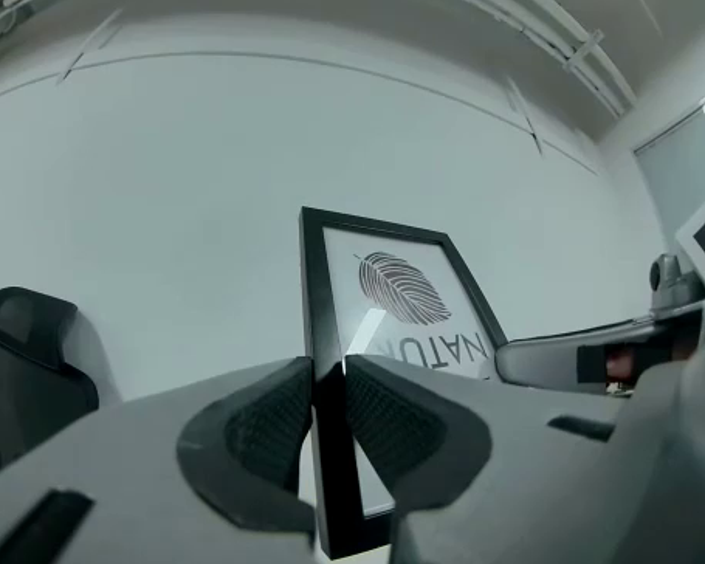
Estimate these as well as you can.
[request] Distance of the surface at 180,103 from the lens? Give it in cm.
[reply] Its depth is about 51.4 cm.
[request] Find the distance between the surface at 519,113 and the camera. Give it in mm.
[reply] Looks like 1043 mm.
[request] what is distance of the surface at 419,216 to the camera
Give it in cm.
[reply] 69.8 cm or so.
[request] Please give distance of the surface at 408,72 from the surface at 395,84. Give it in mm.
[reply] 160 mm or so.
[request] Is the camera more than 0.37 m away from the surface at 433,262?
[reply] No
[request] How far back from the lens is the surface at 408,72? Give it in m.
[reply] Estimated at 0.820 m.
